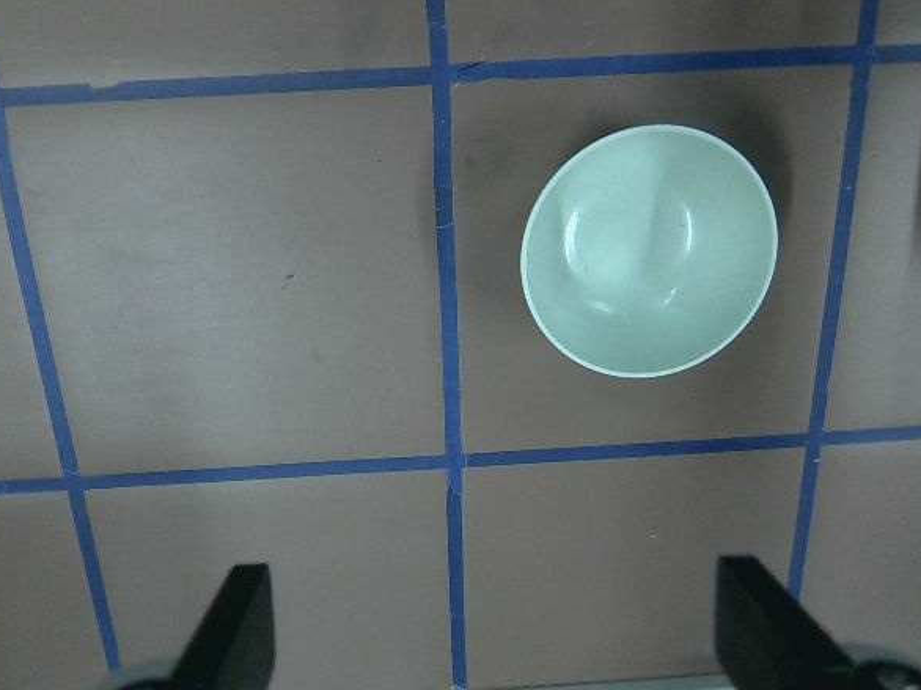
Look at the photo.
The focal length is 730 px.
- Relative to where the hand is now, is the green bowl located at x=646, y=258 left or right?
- For the green bowl located at x=646, y=258, it's right.
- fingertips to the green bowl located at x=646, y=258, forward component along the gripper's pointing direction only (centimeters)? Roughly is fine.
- Roughly 28 cm.
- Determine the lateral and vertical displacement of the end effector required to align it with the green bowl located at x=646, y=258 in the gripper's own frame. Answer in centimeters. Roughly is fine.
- The gripper should go 11 cm to the right and 6 cm up.
